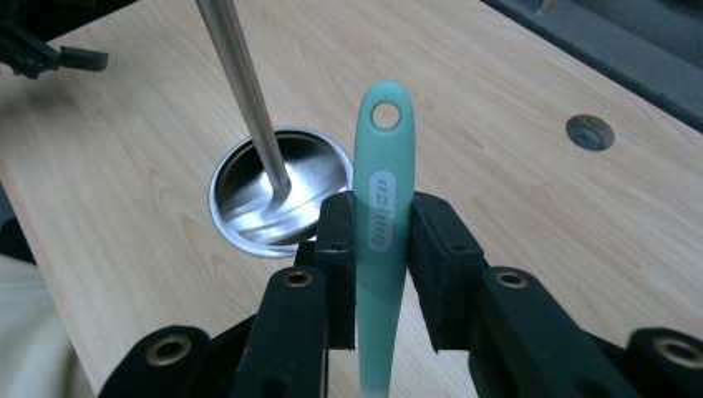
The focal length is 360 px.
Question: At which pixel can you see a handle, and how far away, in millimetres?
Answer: (382,224), 101 mm

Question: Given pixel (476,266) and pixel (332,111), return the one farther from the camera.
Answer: pixel (332,111)

